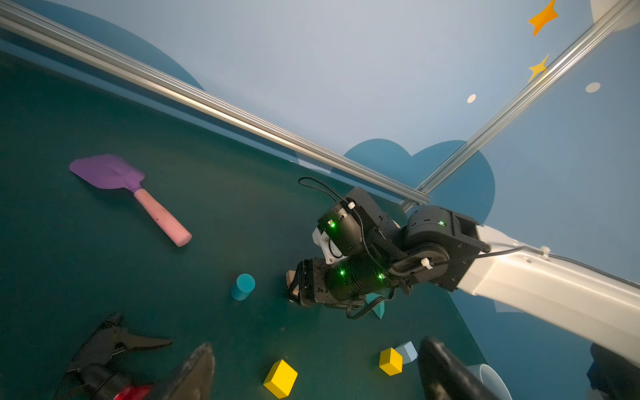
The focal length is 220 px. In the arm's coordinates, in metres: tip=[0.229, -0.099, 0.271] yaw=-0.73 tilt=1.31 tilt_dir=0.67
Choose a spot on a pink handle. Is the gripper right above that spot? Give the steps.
Pink handle: at (165, 220)
Spot straight below the gripper: below the picture
Gap right in the picture ≈ -0.116 m
Gap up in the picture ≈ 0.213 m
Picture right, in the arm's axes = (cos(yaw), sin(yaw)) = (cos(-0.73), sin(-0.73)) = (0.745, -0.667)
Picture up, in the arm's axes = (-sin(yaw), cos(yaw)) = (0.667, 0.745)
Move = gap right × picture right + gap up × picture up = -0.116 × (0.745, -0.667) + 0.213 × (0.667, 0.745) = (0.056, 0.236) m
Target = tip + move = (0.229, -0.099) + (0.056, 0.236) = (0.285, 0.137) m
Length of the move = √(0.056² + 0.236²) = 0.243 m
Lined up (within 0.02 m)? 0.243 ≥ 0.02, so no
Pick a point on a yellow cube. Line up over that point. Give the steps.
Yellow cube: at (390, 356)
Spot straight below the gripper: below the picture
Gap right in the picture ≈ 0.321 m
Gap up in the picture ≈ 0.106 m
Picture right, in the arm's axes = (cos(yaw), sin(yaw)) = (cos(-0.73), sin(-0.73)) = (0.745, -0.667)
Picture up, in the arm's axes = (-sin(yaw), cos(yaw)) = (0.667, 0.745)
Move = gap right × picture right + gap up × picture up = 0.321 × (0.745, -0.667) + 0.106 × (0.667, 0.745) = (0.310, -0.135) m
Target = tip + move = (0.229, -0.099) + (0.310, -0.135) = (0.539, -0.234) m
Length of the move = √(0.310² + (-0.135)²) = 0.338 m
Already lined up (within 0.02 m)? 0.338 ≥ 0.02, so no
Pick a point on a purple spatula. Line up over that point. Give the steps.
Purple spatula: at (105, 170)
Spot straight below the gripper: below the picture
Gap right in the picture ≈ -0.216 m
Gap up in the picture ≈ 0.261 m
Picture right, in the arm's axes = (cos(yaw), sin(yaw)) = (cos(-0.73), sin(-0.73)) = (0.745, -0.667)
Picture up, in the arm's axes = (-sin(yaw), cos(yaw)) = (0.667, 0.745)
Move = gap right × picture right + gap up × picture up = -0.216 × (0.745, -0.667) + 0.261 × (0.667, 0.745) = (0.013, 0.339) m
Target = tip + move = (0.229, -0.099) + (0.013, 0.339) = (0.242, 0.240) m
Length of the move = √(0.013² + 0.339²) = 0.339 m
Already lined up (within 0.02 m)? 0.339 ≥ 0.02, so no
